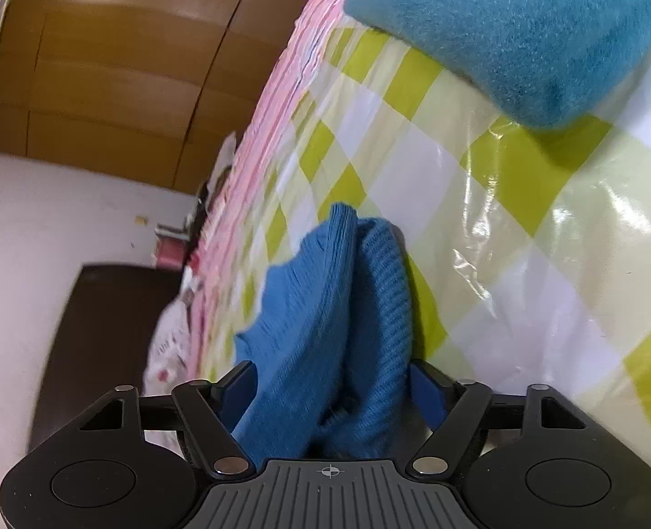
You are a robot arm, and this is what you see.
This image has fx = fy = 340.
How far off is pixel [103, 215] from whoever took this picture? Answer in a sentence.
From the lens, pixel [103, 215] is about 184.5 cm away.
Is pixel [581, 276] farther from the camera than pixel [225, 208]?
No.
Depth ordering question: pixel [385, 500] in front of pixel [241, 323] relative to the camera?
Yes.
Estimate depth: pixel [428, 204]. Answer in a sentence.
Pixel [428, 204] lies at roughly 16.3 cm from the camera.
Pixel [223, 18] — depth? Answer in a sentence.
Along the camera's viewing axis, pixel [223, 18] is 160.0 cm out.
